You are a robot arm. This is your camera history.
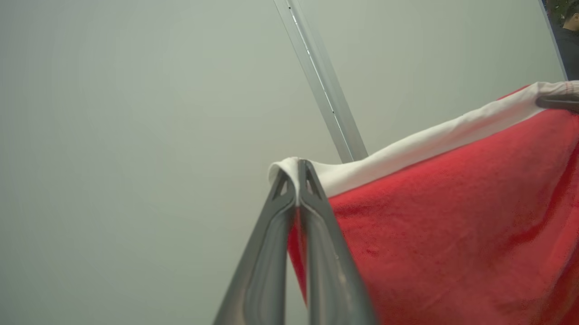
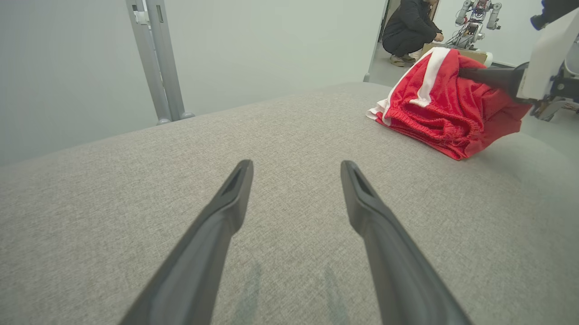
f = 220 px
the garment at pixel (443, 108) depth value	29.4 cm
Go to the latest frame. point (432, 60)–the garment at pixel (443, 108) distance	7.7 cm
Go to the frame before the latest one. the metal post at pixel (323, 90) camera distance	54.2 cm
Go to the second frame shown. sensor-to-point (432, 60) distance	31.4 cm
